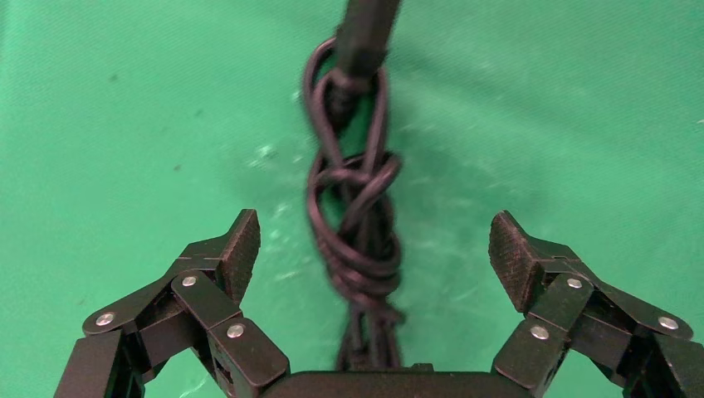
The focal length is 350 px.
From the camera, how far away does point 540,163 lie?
0.235 meters

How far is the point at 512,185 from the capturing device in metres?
0.237

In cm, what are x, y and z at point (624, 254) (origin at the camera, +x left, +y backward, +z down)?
(-19.0, -24.7, 3.8)

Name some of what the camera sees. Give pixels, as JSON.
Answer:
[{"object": "power cord", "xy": [357, 224]}]

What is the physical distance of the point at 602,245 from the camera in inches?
9.68

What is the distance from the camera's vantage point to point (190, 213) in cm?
22.7

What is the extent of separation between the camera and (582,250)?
24.5cm

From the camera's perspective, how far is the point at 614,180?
238mm

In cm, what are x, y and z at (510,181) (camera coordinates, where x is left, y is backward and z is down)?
(-10.8, -23.6, -1.2)

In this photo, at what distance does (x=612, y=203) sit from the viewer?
241 millimetres

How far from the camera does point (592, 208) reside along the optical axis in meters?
0.241
